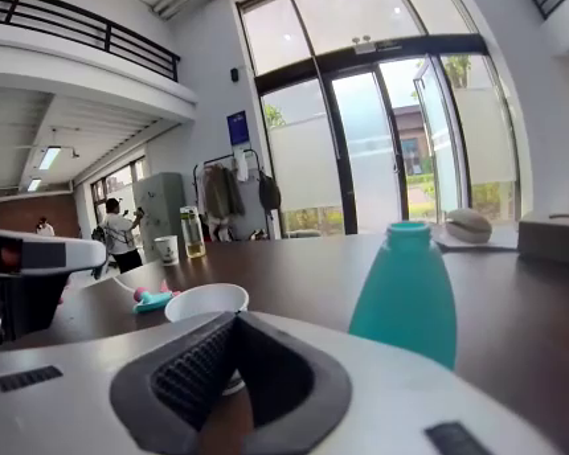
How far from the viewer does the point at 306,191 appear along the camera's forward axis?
2.774 metres

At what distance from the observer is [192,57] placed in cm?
239.8

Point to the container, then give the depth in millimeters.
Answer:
(405, 292), 100 millimeters

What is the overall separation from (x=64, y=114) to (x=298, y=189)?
360.0cm

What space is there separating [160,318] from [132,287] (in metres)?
0.204

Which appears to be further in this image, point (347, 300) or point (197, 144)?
point (197, 144)

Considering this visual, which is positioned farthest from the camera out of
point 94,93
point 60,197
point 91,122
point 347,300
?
point 60,197

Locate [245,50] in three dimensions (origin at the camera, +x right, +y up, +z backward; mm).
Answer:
(-445, 2648, -2324)

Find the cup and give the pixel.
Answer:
[205, 300]

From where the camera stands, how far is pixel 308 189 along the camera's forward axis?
275.5 cm

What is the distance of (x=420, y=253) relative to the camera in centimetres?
10.0

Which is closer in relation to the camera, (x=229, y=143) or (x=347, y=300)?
(x=347, y=300)

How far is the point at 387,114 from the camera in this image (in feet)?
7.345

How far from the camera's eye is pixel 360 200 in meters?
2.587

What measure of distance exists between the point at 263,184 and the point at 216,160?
0.883m

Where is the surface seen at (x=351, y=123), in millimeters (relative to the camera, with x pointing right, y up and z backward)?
(902, 1304, -2400)

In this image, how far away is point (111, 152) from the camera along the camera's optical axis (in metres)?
3.305

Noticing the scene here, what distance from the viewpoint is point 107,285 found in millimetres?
394

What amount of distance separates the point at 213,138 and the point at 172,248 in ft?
8.502
